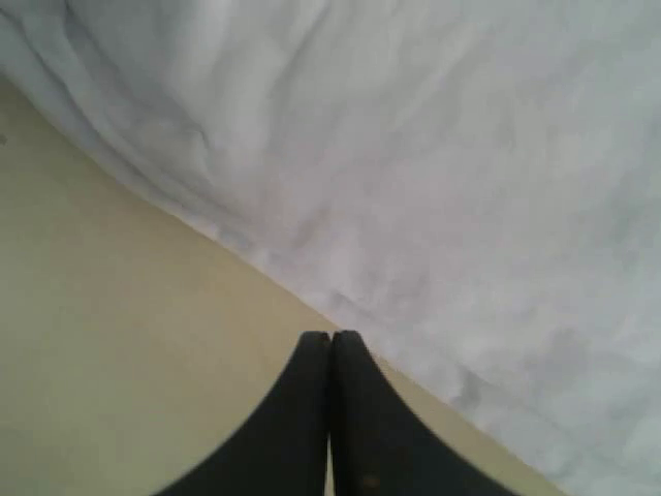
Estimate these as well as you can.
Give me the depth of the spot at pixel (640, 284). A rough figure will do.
Approx. 5 inches
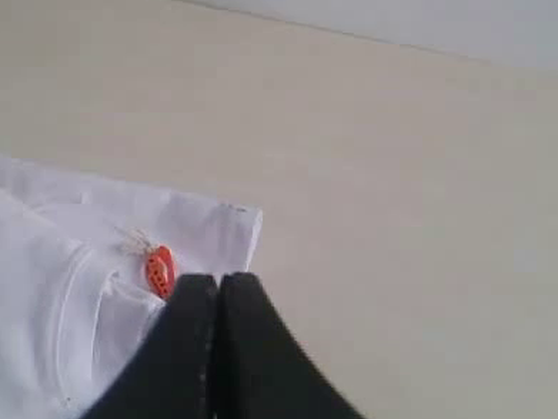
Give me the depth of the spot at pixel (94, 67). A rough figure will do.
Approx. 21 inches
